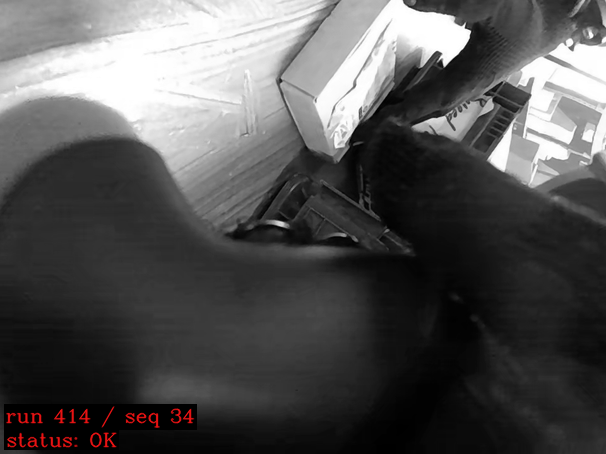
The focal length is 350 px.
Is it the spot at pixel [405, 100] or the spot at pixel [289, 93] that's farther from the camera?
The spot at pixel [405, 100]
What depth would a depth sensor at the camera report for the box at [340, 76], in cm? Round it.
24cm
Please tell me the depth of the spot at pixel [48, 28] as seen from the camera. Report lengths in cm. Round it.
11cm
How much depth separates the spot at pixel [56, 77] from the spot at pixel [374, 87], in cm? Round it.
18cm
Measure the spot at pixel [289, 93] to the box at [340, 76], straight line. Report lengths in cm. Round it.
4cm
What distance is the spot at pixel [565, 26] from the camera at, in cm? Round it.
25cm
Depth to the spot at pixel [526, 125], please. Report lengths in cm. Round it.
92cm
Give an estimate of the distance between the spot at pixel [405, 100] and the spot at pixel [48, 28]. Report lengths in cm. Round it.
26cm
